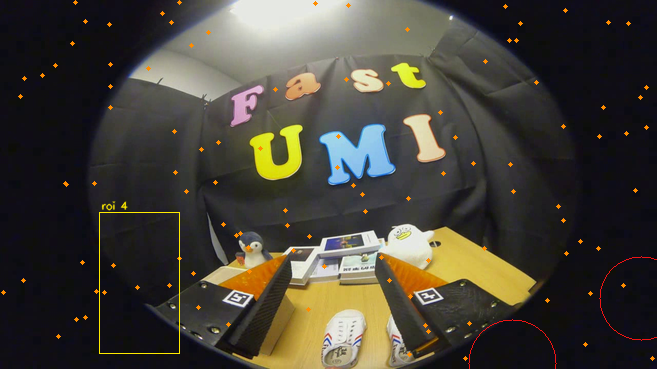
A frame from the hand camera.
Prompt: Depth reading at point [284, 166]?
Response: 92.1 centimeters

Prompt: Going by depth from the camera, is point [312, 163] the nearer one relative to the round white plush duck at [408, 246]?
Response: No

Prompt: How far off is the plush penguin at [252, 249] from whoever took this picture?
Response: 58.4 centimeters

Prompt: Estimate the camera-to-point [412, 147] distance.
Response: 81.1 centimeters

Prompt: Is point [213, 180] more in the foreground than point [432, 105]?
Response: No

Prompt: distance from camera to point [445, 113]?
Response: 73.8 centimeters

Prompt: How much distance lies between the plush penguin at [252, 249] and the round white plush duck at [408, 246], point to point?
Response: 57.9 centimeters

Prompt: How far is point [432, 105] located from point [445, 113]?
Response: 9.7 centimeters

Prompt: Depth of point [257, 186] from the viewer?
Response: 95.4 centimeters

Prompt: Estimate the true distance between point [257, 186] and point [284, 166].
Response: 22.7 centimeters

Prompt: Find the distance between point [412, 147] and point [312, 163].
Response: 55.3 centimeters

